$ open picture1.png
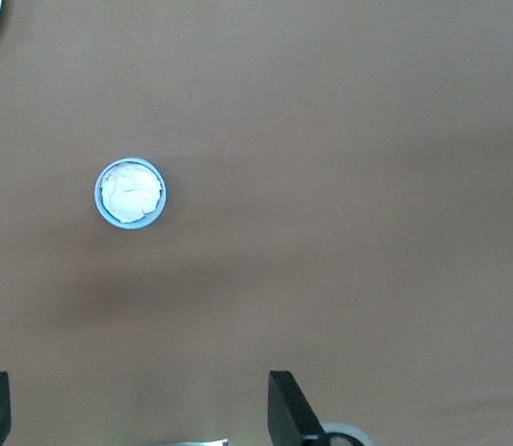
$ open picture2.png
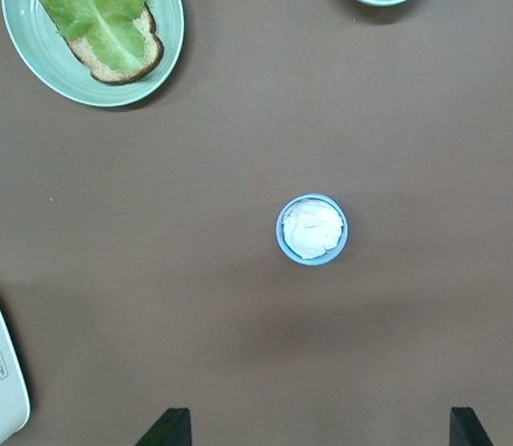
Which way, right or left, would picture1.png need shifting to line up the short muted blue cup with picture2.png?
right
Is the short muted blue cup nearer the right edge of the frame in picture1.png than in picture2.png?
no
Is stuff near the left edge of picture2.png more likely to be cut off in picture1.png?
yes
